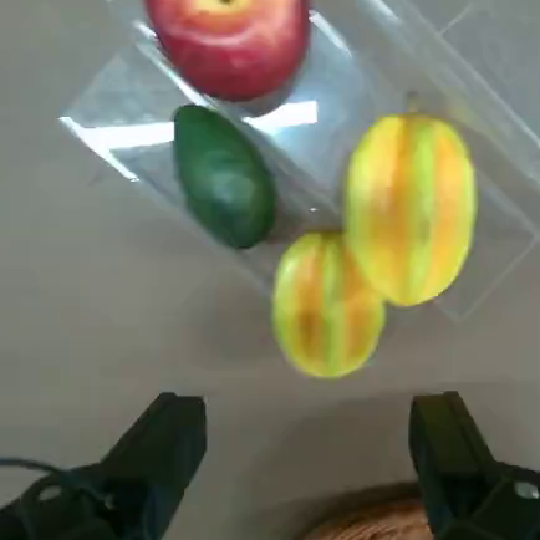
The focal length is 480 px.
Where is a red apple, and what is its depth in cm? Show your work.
Position in the image: (227, 20)
Edge pixels: (152, 24), (309, 24)
Apparent size = 309 − 152 = 157 px
Physical size ≈ 6.9 cm
Depth = focal length × physical size ÷ apparent size = 480 × 6.9 ÷ 157 = 21.1 cm
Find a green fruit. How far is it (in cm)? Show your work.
Position in the image: (224, 176)
Edge pixels: (176, 110), (262, 239)
Apparent size = √((262 − 176)² + (239 − 110)²) = 155 px
Physical size ≈ 9.6 cm
Depth = focal length × physical size ÷ apparent size = 480 × 9.6 ÷ 155 = 29.7 cm
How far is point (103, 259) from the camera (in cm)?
37.3
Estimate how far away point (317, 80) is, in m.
0.366
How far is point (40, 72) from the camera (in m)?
0.342
